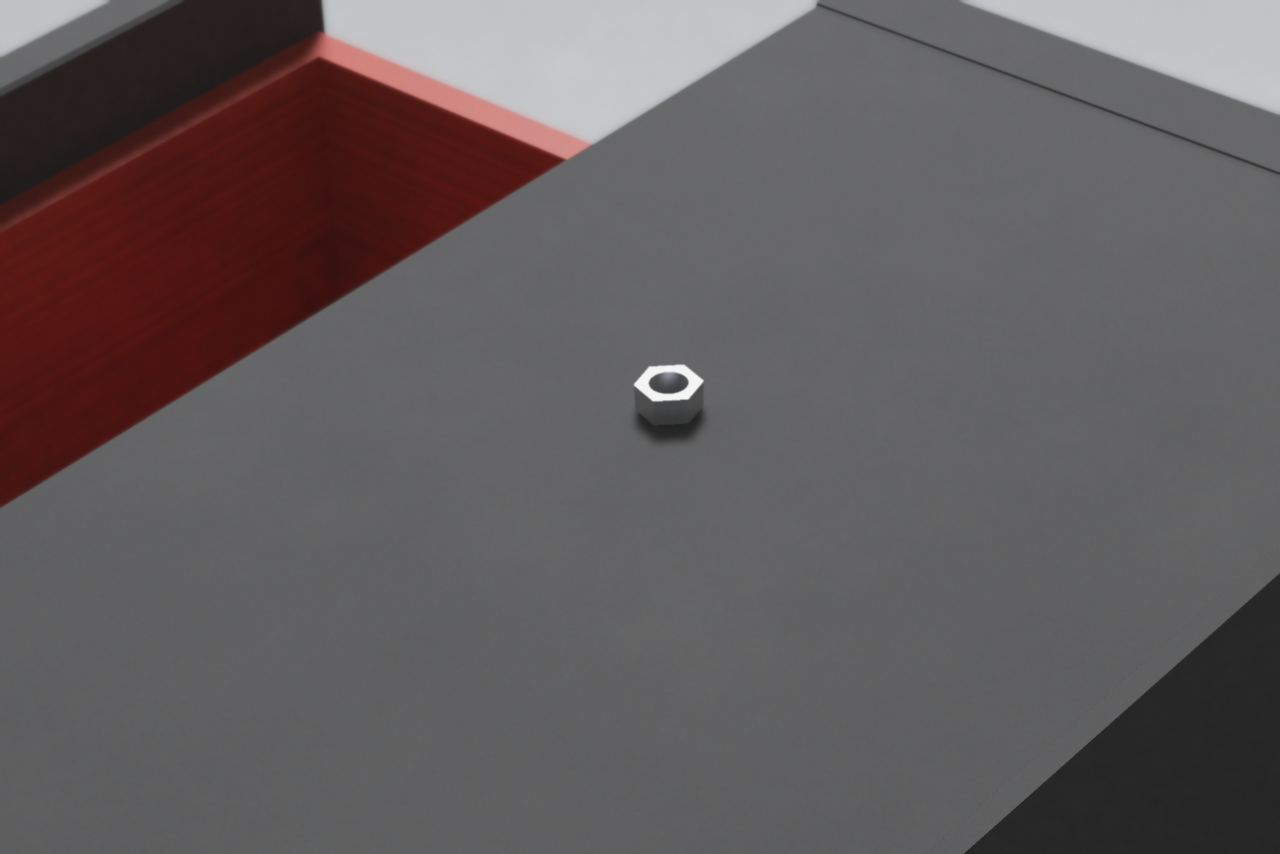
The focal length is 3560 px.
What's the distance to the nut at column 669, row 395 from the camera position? 56.9cm
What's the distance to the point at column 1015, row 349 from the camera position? 58.6cm
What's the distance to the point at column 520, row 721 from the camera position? 51.2cm
